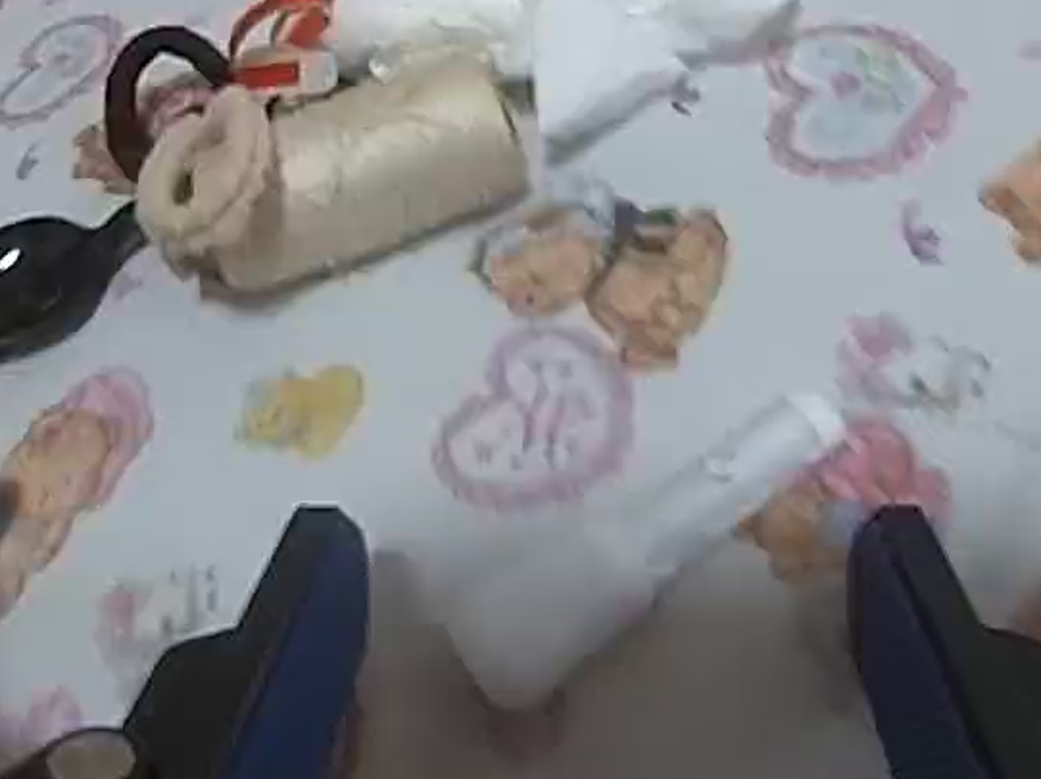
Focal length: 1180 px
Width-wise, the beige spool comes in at 2.4cm.
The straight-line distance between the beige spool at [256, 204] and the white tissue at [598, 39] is 5.7cm.
